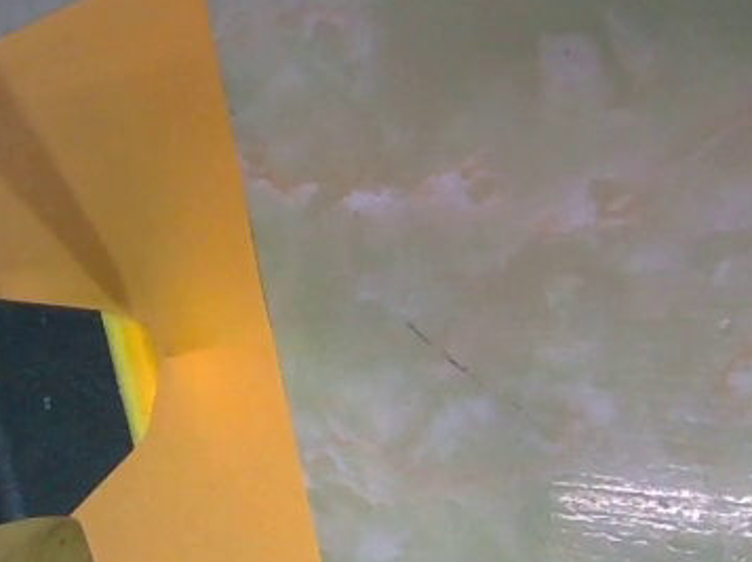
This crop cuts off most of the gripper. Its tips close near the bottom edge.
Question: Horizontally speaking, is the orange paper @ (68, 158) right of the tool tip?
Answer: no

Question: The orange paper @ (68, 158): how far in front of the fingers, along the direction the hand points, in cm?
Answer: 17.1

